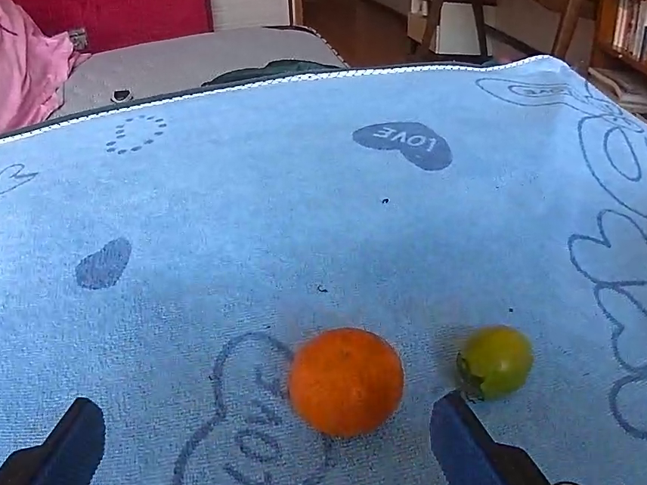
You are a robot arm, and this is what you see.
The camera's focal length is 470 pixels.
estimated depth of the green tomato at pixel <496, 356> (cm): 15
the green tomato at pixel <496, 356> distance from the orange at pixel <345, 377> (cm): 6
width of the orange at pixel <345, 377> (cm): 4
